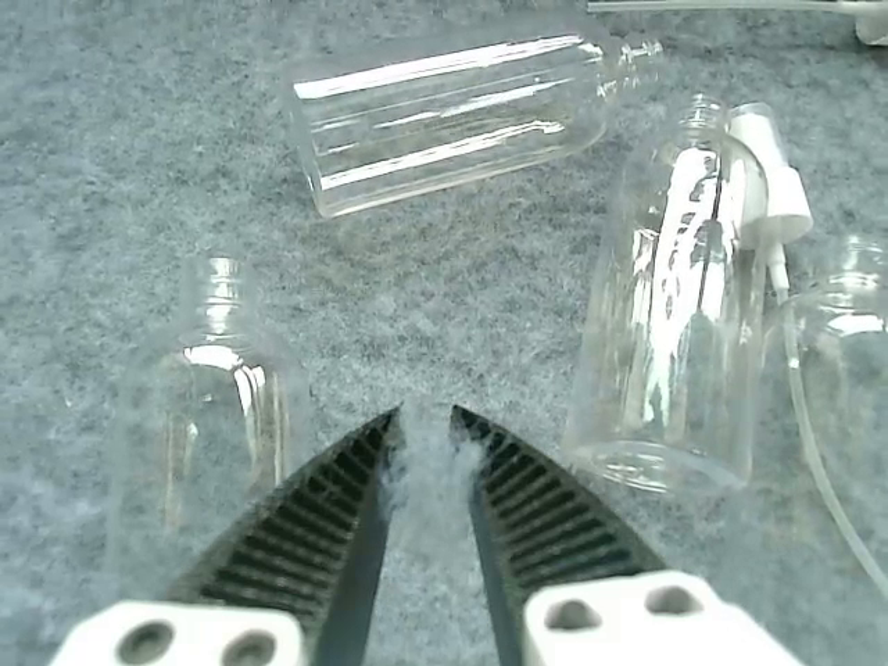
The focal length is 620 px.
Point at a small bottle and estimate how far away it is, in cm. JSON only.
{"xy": [668, 371], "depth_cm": 14.8}
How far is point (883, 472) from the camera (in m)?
0.172
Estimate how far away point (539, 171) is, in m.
0.206
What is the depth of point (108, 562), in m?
0.153
